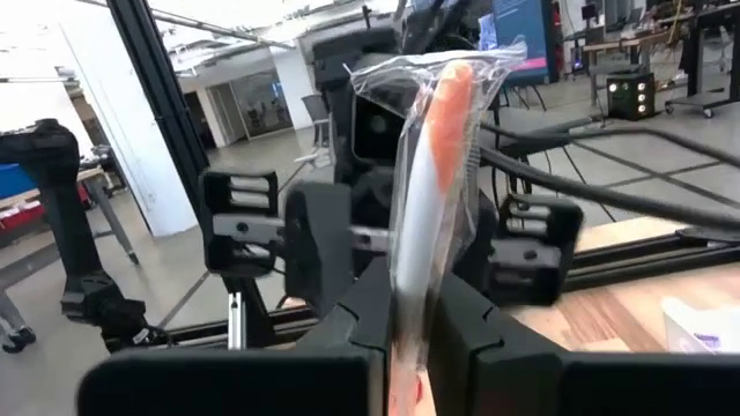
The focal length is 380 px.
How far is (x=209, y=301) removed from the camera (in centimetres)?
260.0

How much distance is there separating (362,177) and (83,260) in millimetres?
632

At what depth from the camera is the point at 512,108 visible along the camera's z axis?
127.5 centimetres

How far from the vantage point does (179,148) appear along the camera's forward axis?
19.63 inches

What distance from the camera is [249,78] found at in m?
4.936

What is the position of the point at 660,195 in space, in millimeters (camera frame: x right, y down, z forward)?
(1867, -87, 2382)

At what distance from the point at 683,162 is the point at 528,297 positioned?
3.401 m

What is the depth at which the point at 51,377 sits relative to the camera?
2.188m

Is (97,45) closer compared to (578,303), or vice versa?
(578,303)

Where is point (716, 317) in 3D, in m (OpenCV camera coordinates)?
(0.354, 0.110, 0.379)

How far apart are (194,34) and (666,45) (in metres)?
5.337

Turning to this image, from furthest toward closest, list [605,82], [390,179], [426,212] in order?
[605,82] > [390,179] > [426,212]

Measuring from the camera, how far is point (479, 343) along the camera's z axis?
60 mm

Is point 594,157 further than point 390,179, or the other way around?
point 594,157

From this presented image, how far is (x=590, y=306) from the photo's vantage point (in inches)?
20.10

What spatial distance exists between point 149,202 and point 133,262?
691 millimetres

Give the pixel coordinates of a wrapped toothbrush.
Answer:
[430, 150]

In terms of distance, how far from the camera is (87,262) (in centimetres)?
60.7
